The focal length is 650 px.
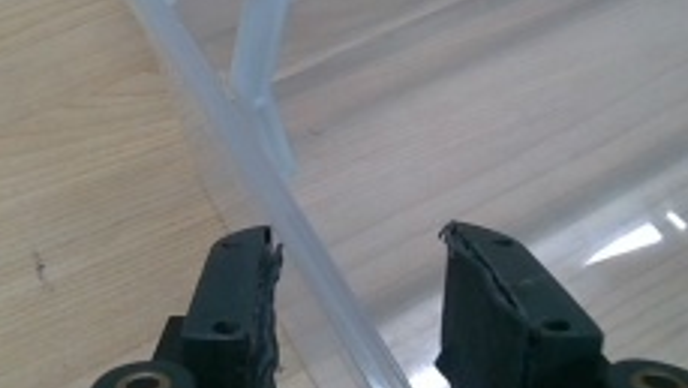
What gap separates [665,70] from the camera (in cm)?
25.6

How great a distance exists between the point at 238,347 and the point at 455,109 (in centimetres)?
18.5

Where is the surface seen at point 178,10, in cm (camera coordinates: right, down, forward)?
(-6.9, -7.6, 27.2)

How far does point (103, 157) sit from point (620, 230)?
0.18 m

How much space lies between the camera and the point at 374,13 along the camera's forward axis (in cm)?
27.1

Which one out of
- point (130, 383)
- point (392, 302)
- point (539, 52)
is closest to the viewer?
point (130, 383)

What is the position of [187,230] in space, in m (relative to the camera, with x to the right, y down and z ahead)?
(-0.052, 0.012, 0.215)

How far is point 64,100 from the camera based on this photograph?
245 mm

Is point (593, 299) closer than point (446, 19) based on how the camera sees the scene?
Yes

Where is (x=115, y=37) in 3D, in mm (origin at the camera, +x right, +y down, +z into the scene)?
(-93, -63, 262)

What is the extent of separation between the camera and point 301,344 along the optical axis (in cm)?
19.4

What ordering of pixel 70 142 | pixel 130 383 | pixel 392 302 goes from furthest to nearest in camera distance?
1. pixel 70 142
2. pixel 392 302
3. pixel 130 383

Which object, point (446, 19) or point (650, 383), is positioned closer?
point (650, 383)

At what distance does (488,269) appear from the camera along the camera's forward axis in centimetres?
9.1

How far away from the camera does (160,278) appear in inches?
8.08

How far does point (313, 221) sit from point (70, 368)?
9.0cm

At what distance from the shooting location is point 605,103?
0.25 meters

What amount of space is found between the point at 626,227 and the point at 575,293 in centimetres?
3.1

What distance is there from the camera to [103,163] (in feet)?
0.75

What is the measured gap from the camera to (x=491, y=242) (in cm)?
9.8

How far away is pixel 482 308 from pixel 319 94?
16.9 cm

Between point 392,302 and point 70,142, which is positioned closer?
point 392,302

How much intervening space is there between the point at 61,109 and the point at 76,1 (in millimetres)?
59
